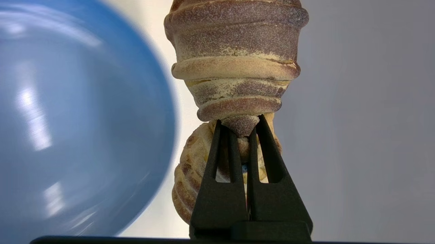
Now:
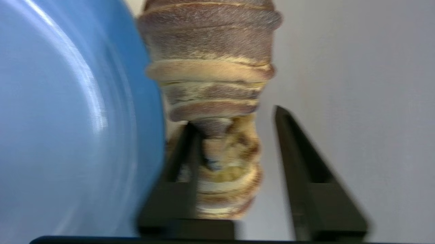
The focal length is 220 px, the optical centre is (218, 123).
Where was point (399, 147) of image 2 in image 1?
[412, 134]
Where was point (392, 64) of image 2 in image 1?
[392, 56]
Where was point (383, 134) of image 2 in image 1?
[392, 122]
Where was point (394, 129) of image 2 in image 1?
[403, 117]
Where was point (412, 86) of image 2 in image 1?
[416, 74]
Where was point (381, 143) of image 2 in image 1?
[391, 130]
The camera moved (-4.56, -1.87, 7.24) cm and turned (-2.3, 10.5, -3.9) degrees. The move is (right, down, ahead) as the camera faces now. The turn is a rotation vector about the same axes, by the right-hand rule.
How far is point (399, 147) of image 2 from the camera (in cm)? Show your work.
In image 1: (412, 134)
Lens distortion: small
Corrected for the turn = (412, 134) rotated by (2.3, -10.5, 3.9) degrees = (349, 135)
Shift in x = 349 - 399 = -50 px
Pixels from centre = 349 - 218 = 131 px
Depth = (focal length · move right - pixels from centre · move ahead) / shift = (220 · (-4.56) - 131 · 7.24) / (-50) = (-1003.2 - 948.44) / (-50) = -1951.64 / (-50) = 39.0 cm
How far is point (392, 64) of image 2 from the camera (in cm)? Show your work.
In image 1: (392, 56)
Lens distortion: small
Corrected for the turn = (392, 56) rotated by (2.3, -10.5, 3.9) degrees = (339, 64)
Shift in x = 339 - 392 = -53 px
Pixels from centre = 339 - 218 = 121 px
Depth = (focal length · move right - pixels from centre · move ahead) / shift = (220 · (-4.56) - 121 · 7.24) / (-53) = (-1003.2 - 876.04) / (-53) = -1879.24 / (-53) = 35.5 cm
